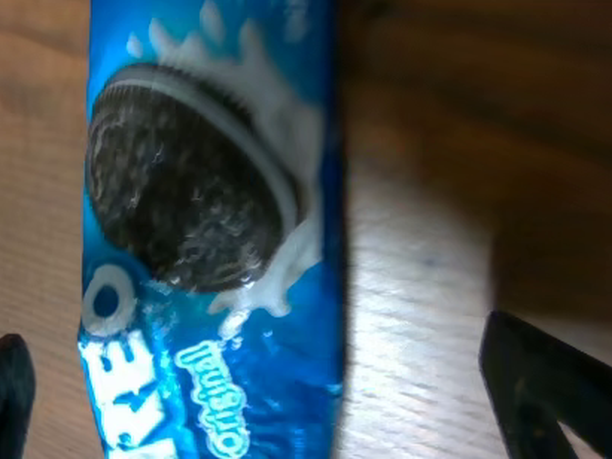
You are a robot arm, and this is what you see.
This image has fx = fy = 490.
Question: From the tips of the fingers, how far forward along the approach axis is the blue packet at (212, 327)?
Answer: 0.6 centimetres

